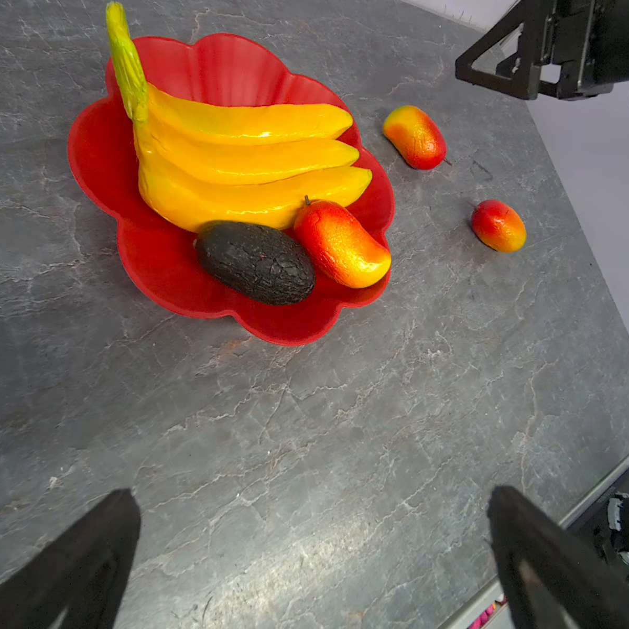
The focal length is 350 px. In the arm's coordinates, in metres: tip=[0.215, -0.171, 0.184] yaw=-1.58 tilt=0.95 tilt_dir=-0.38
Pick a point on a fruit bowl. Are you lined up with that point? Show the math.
Fruit bowl: pixel (224, 71)
Where the gripper would land, going straight down: (184, 486)
Offset right in the image ~ -0.012 m (as if seen from straight overhead; perspective puts the point's pixel right of the landing spot)
Offset up in the image ~ 0.312 m
Image right, in the arm's axes = (cos(yaw), sin(yaw)) = (cos(-1.58), sin(-1.58)) = (-0.009, -1.000)
Image up, in the arm's axes = (-sin(yaw), cos(yaw)) = (1.000, -0.009)
Move = offset right * image right + offset up * image up = -0.012 * (-0.009, -1.000) + 0.312 * (1.000, -0.009) = (0.312, 0.009) m
Target = tip + move = (0.215, -0.171) + (0.312, 0.009) = (0.527, -0.162) m
Length of the move = sqrt(0.312**2 + 0.009**2) = 0.312 m
Lined up (within 0.02 m)? 0.312 >= 0.02, so no
